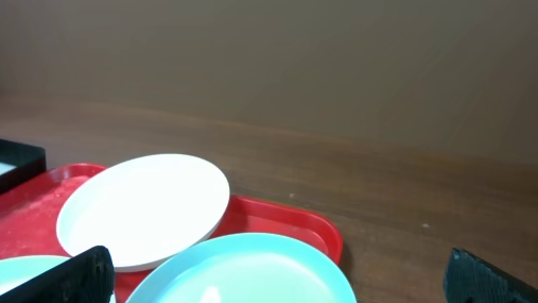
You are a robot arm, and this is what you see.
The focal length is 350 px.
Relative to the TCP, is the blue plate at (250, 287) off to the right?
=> No
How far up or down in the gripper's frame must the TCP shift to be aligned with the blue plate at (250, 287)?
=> Move the gripper 17.7 centimeters down.
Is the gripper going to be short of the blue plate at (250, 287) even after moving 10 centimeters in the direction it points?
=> Yes
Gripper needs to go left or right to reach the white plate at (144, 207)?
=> The white plate at (144, 207)? left.
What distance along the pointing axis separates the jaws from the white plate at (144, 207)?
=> Roughly 27.2 centimeters.
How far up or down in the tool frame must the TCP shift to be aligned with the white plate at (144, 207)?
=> Move the gripper 18.1 centimeters down.
